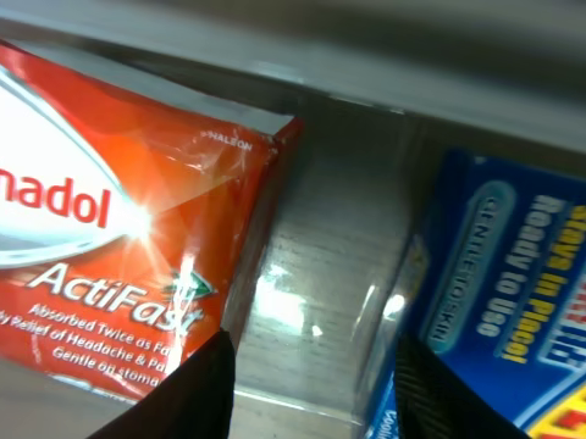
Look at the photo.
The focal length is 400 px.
finger alignment to the blue box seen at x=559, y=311 - 2.3 inches right, then 0.5 inches up.
